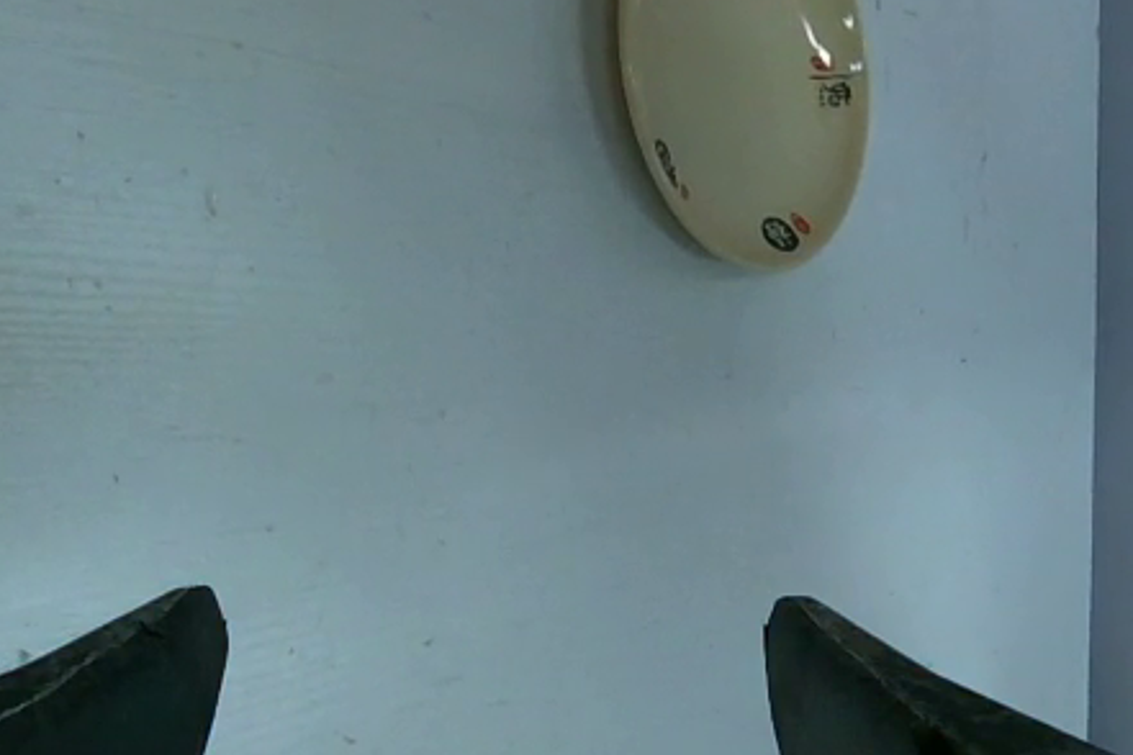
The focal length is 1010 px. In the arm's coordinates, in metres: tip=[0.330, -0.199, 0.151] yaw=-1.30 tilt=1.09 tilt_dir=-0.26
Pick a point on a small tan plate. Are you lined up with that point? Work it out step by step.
Small tan plate: at (741, 37)
Where the gripper would land if it went straight down: (131, 563)
Offset right in the picture ≈ 0.226 m
Offset up in the picture ≈ 0.191 m
Picture right, in the arm's axes = (cos(yaw), sin(yaw)) = (cos(-1.30), sin(-1.30)) = (0.267, -0.964)
Picture up, in the arm's axes = (-sin(yaw), cos(yaw)) = (0.964, 0.267)
Move = offset right · picture right + offset up · picture up = 0.226 · (0.267, -0.964) + 0.191 · (0.964, 0.267) = (0.244, -0.167) m
Target = tip + move = (0.330, -0.199) + (0.244, -0.167) = (0.574, -0.366) m
Distance to move = √(0.244² + (-0.167)²) = 0.296 m
Lined up (within 0.02 m)? 0.296 ≥ 0.02, so no
